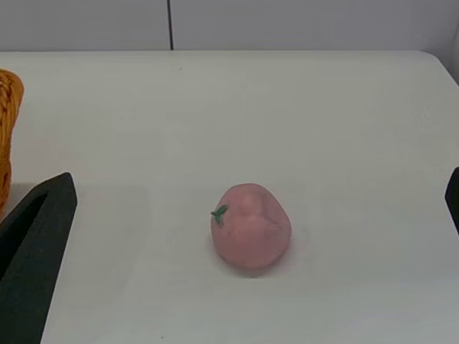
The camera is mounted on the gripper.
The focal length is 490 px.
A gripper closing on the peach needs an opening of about 8 cm.
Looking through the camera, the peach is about 44 cm away.
